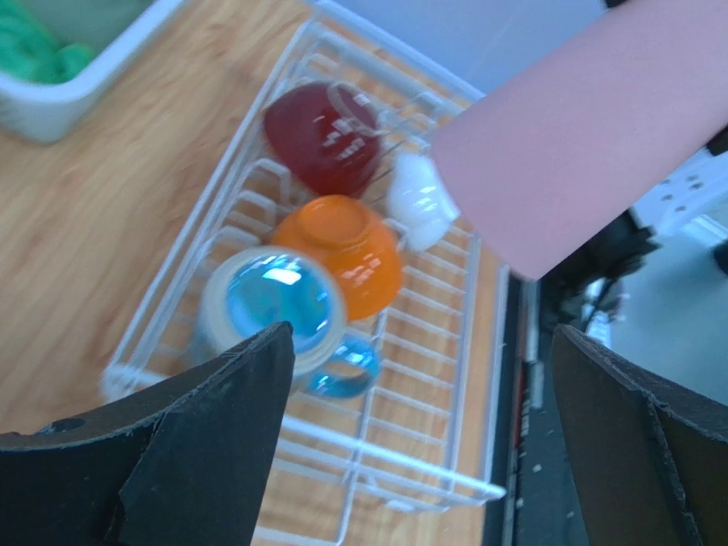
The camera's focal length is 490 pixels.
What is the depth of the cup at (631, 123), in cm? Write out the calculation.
Real size ≈ 6.9 cm
Opposite edges: (566, 41), (670, 172)
Size in pixels = √((670 - 566)² + (172 - 41)²) = 167 px
Distance = focal length × real size / size in pixels = 490 × 6.9 / 167 = 20.2 cm
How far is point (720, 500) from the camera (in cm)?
6.4
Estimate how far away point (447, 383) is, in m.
0.510
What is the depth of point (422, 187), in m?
0.465
